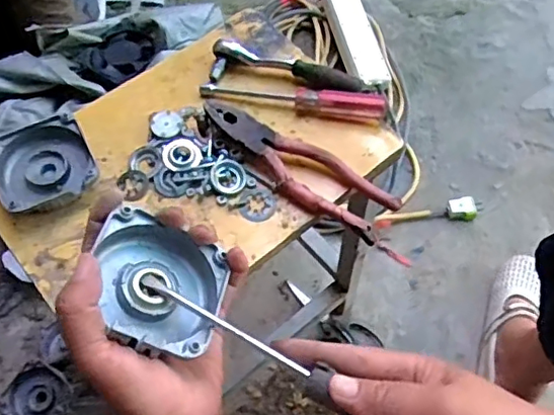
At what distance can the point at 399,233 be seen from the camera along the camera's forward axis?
1020mm

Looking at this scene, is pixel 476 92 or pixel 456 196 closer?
pixel 456 196

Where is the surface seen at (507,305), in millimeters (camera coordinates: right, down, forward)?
(340, 144, 875)

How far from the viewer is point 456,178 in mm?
1054

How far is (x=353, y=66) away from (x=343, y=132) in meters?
0.577

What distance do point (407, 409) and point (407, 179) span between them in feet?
2.565

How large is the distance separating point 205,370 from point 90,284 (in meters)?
0.091

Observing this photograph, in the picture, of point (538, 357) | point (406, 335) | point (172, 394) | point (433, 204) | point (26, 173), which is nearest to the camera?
point (172, 394)

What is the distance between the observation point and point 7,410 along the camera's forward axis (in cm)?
81.2

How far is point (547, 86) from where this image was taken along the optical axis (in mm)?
1120

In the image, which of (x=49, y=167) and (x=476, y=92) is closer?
(x=49, y=167)

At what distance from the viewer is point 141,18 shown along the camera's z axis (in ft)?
3.572

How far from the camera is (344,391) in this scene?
321 mm

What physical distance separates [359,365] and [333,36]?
0.908 m

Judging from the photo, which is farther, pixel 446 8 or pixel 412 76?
pixel 446 8

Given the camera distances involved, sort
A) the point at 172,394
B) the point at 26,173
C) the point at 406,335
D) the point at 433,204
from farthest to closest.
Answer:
the point at 433,204 > the point at 406,335 > the point at 26,173 > the point at 172,394

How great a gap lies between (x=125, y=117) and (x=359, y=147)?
0.222 metres

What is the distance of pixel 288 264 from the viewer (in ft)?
3.192

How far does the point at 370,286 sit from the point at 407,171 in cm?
23.2

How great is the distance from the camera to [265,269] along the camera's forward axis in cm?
97.1

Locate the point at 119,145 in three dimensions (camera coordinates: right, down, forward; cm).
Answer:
(-14.7, -5.8, 56.4)

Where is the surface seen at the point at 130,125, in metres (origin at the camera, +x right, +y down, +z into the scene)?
(-0.139, -0.078, 0.573)

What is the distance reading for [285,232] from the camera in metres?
0.514
